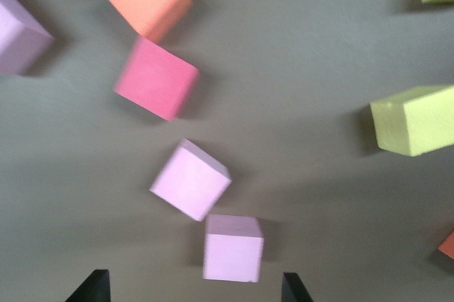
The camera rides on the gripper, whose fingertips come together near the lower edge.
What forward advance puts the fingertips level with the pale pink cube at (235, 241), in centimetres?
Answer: 16.6
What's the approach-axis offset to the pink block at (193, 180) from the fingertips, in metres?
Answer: 0.153
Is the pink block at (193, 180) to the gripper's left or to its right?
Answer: left
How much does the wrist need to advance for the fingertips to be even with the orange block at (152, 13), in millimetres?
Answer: 123
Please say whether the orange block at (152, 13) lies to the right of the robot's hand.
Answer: no
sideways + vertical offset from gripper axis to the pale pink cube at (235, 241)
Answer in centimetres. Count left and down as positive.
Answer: (-3.3, 2.5)
